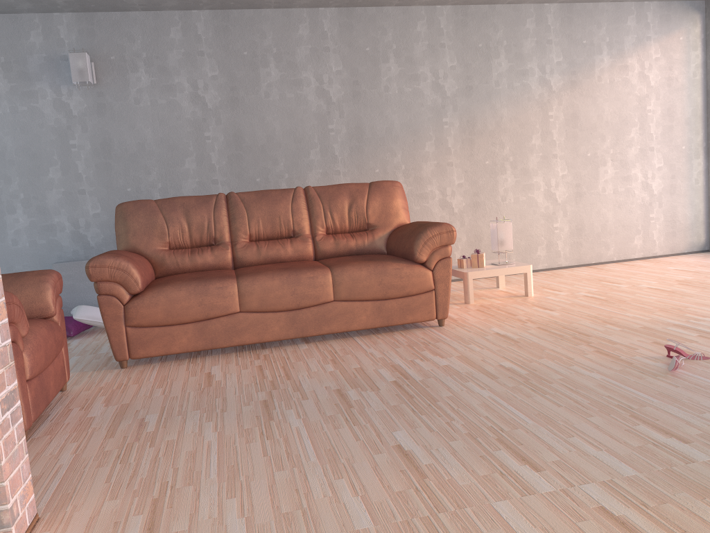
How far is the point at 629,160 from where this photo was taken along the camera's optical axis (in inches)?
236

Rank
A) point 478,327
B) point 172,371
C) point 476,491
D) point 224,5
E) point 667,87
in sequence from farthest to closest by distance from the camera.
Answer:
point 667,87 → point 224,5 → point 478,327 → point 172,371 → point 476,491

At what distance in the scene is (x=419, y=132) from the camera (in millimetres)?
5518

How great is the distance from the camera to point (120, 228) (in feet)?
13.5

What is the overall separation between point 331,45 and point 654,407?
4.07m

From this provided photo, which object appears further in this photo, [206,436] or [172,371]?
[172,371]

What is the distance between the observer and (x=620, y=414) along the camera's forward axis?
223 cm

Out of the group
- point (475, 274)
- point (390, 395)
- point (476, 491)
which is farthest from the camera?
point (475, 274)

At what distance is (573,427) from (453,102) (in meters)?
3.97

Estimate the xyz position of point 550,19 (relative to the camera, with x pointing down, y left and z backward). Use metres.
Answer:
(-2.28, -1.80, -5.68)

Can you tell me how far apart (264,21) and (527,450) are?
170 inches

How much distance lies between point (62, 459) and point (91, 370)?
1.34 m

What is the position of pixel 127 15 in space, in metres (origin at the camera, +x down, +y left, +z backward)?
(-2.00, 1.82, -4.91)

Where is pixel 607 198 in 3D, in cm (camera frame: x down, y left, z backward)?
(-66, -245, -598)

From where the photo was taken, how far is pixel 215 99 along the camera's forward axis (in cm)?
512

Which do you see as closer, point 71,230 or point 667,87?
point 71,230

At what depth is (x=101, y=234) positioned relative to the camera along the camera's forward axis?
16.5 feet

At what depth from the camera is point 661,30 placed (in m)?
5.94

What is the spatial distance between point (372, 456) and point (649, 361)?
5.00 ft

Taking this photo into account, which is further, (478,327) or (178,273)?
(178,273)

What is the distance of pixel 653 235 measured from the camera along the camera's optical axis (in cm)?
613

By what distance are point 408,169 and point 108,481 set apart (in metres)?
4.04

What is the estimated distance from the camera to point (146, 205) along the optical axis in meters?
4.18
